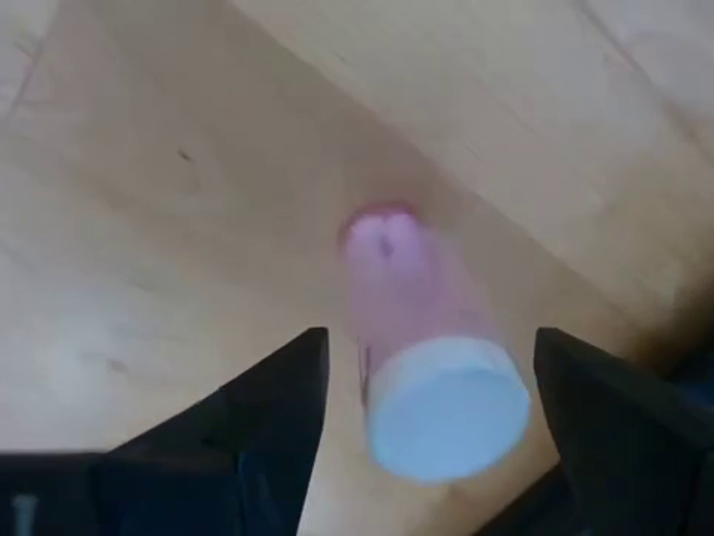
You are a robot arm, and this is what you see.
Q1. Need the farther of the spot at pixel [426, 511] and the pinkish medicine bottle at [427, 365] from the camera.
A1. spot at pixel [426, 511]

